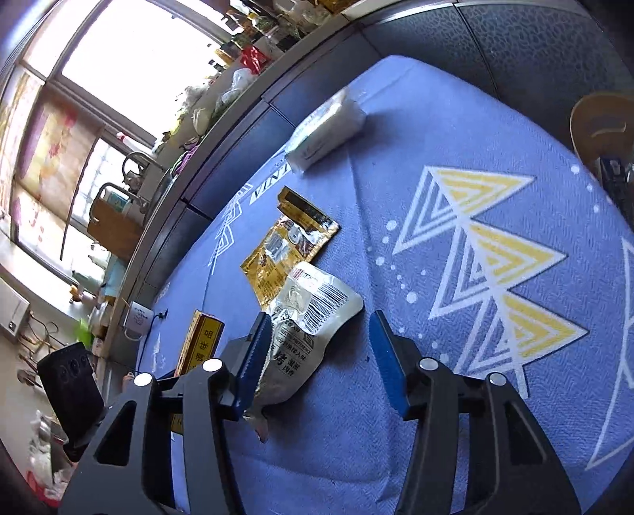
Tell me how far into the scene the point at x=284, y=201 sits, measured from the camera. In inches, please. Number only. 8.3
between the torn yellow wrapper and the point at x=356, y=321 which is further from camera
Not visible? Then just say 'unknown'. torn yellow wrapper
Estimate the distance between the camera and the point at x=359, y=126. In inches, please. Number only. 8.6
